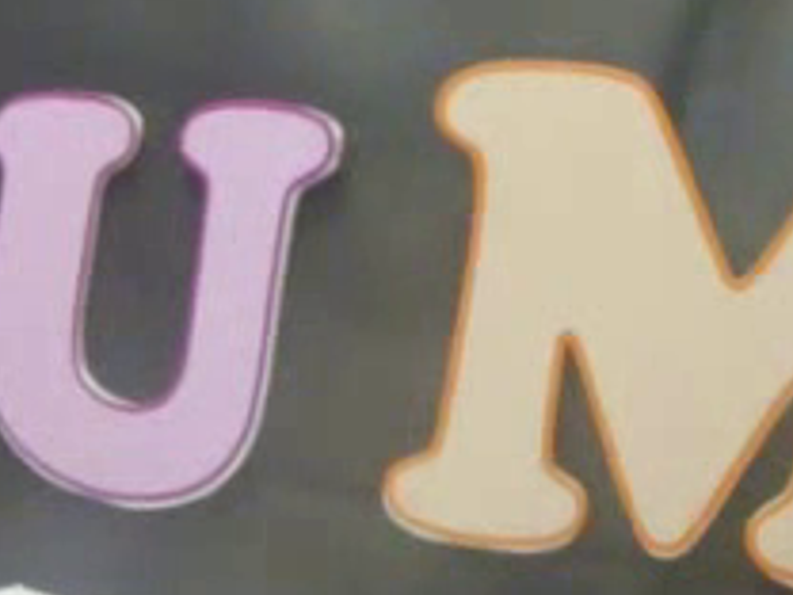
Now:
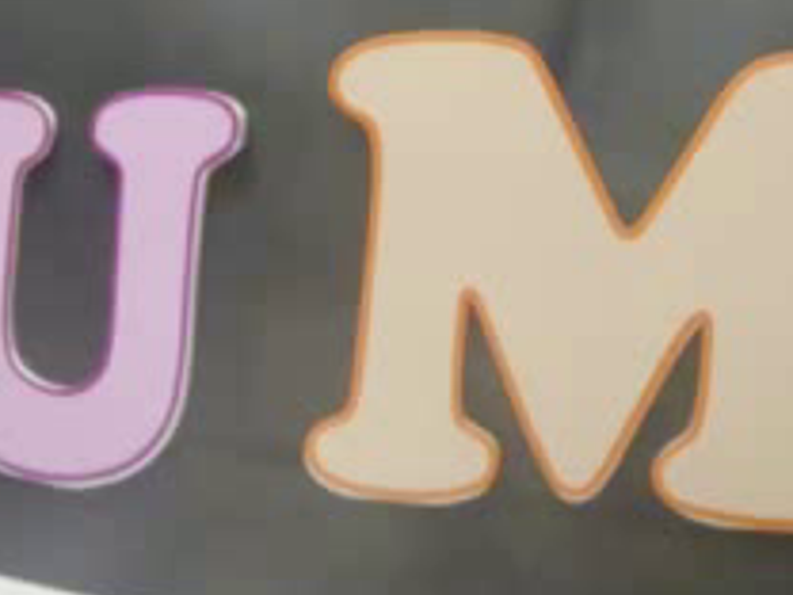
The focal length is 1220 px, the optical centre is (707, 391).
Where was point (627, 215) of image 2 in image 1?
[737, 264]
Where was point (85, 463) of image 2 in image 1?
[152, 485]
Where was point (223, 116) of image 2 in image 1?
[318, 134]
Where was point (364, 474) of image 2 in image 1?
[444, 517]
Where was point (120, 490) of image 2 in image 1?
[186, 514]
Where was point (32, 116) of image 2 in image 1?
[118, 121]
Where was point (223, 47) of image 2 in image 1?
[323, 63]
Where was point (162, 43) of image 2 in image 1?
[259, 56]
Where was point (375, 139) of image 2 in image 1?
[479, 169]
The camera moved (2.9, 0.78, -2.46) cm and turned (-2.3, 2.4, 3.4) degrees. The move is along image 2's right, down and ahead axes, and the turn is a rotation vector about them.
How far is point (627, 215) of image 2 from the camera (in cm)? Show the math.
Same point in image 1: (737, 264)
Lens distortion: too large to triangulate
Estimated depth ≈ 69.3 cm
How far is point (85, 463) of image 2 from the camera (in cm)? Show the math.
Same point in image 1: (152, 485)
Lens distortion: too large to triangulate
Estimated depth ≈ 73.3 cm
